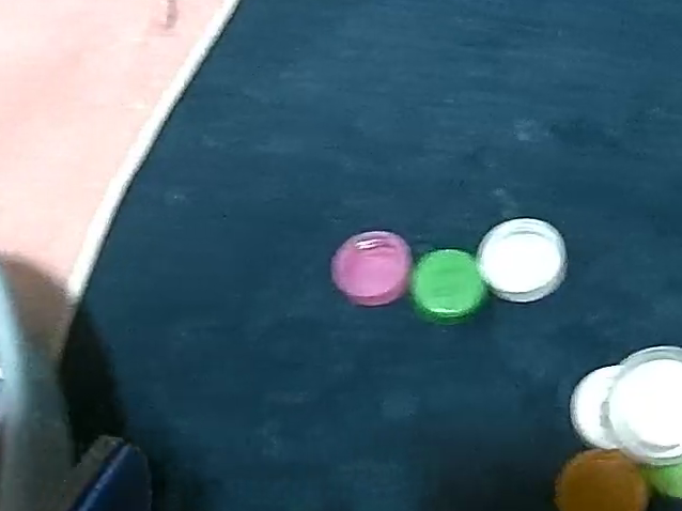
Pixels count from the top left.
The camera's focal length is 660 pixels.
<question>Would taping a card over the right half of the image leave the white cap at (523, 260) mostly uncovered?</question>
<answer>no</answer>
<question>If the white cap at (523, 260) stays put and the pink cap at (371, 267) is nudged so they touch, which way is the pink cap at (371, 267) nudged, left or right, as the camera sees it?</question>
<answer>right</answer>
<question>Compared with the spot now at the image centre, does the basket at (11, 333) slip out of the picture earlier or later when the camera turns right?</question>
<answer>earlier</answer>
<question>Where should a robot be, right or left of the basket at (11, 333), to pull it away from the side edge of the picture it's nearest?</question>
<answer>right</answer>
